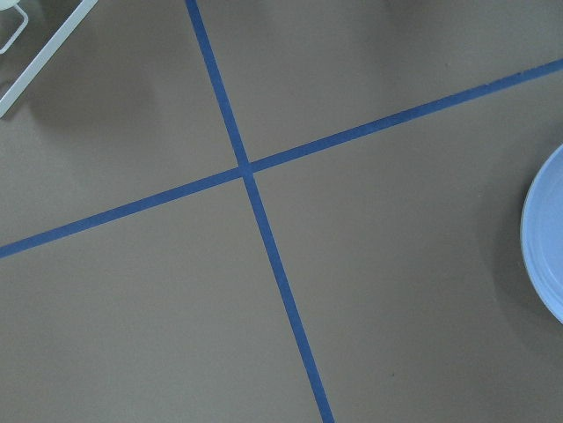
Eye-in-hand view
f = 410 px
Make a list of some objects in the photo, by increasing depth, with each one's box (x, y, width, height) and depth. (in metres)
- light blue plate: [521, 145, 42, 178]; 0.365 m
- white metal rack: [0, 0, 98, 117]; 0.378 m

